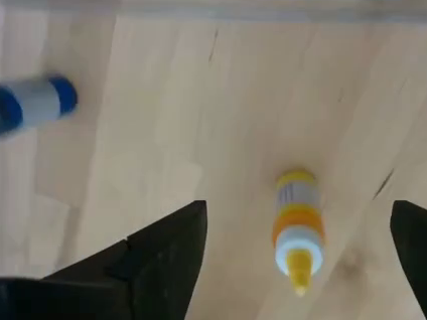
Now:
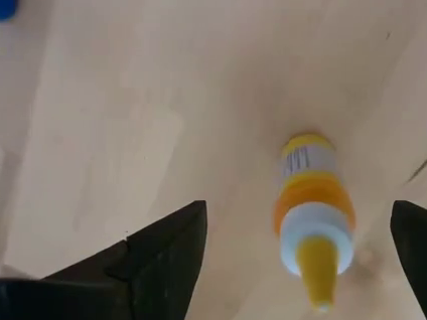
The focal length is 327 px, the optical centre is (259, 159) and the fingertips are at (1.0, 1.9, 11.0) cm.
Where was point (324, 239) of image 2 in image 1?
[304, 252]
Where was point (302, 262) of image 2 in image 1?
[290, 269]
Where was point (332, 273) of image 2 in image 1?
[309, 275]
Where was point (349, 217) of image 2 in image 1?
[321, 235]
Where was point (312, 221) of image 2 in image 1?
[296, 240]
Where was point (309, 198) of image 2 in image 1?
[293, 222]
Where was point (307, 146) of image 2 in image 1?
[293, 183]
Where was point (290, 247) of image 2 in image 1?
[282, 258]
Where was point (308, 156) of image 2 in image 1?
[292, 191]
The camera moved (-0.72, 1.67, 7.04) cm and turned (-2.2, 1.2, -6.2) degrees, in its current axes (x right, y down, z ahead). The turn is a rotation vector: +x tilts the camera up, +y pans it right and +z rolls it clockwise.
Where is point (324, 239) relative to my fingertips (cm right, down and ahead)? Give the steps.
In image 1: (304, 252)
Lens distortion: small
Without the rotation = (304, 252) rotated by (2.2, -1.2, 6.2) degrees = (287, 242)
Shift in x = 287 − 324 = -37 px
Pixels from centre = 287 − 259 = 28 px
Depth = (focal length × move right − pixels from centre × move ahead) / shift = (327 × (-0.72) − 28 × 7.04) / (-37) = (-235.44 − 197.12) / (-37) = -432.56 / (-37) = 11.7 cm
Right of the camera = (x − centre x) × depth / focal length = (324 − 259) × 11.7 / 327 = 2.3 cm
Down from the camera = (y − centre y) × depth / focal length = (239 − 159) × 11.7 / 327 = 2.9 cm
From the fingertips = (right, down, depth) − fingertips = (2.3, 2.9, 11.7) − (1.0, 1.9, 11.0) = (1.3, 1.0, 0.7) cm
Between the fingers? maybe
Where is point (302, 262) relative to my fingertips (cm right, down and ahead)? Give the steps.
In image 1: (290, 269)
Lens distortion: small
Without the rotation = (290, 269) rotated by (2.2, -1.2, 6.2) degrees = (272, 257)
Shift in x = 272 − 302 = -30 px
Pixels from centre = 272 − 259 = 13 px
Depth = (focal length × move right − pixels from centre × move ahead) / shift = (327 × (-0.72) − 13 × 7.04) / (-30) = (-235.44 − 91.52) / (-30) = -326.96 / (-30) = 10.9 cm
Right of the camera = (x − centre x) × depth / focal length = (302 − 259) × 10.9 / 327 = 1.4 cm
Down from the camera = (y − centre y) × depth / focal length = (262 − 159) × 10.9 / 327 = 3.4 cm
From the fingertips = (right, down, depth) − fingertips = (1.4, 3.4, 10.9) − (1.0, 1.9, 11.0) = (0.4, 1.5, -0.1) cm
Between the fingers? maybe
